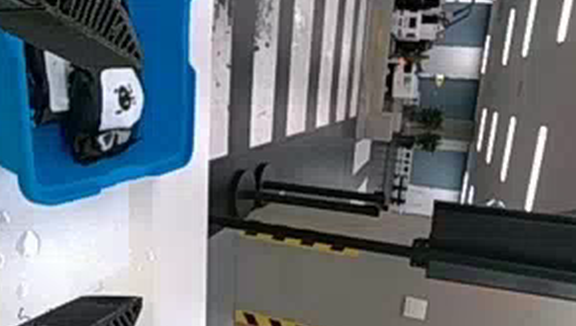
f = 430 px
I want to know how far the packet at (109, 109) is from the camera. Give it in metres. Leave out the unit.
0.406
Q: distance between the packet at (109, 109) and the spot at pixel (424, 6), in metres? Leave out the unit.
9.860
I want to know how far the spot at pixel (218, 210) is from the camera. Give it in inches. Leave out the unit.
99.3
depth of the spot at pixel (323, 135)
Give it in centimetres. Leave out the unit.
473.7
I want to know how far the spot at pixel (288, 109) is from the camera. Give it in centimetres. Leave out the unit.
348.2
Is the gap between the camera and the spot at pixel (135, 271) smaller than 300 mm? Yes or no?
no
